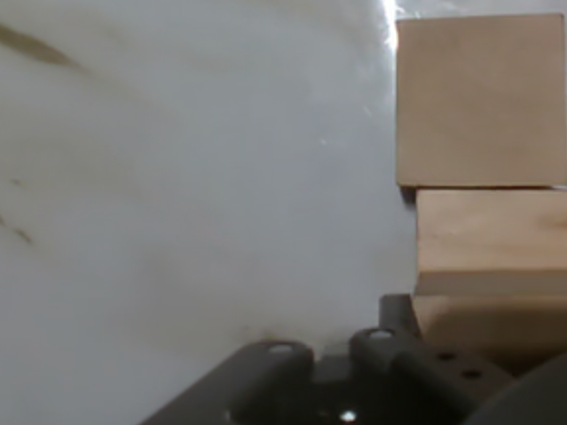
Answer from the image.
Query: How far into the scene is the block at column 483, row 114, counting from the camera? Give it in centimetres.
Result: Looks like 25 centimetres.
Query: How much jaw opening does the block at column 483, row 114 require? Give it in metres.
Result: That'd be about 0.05 metres.
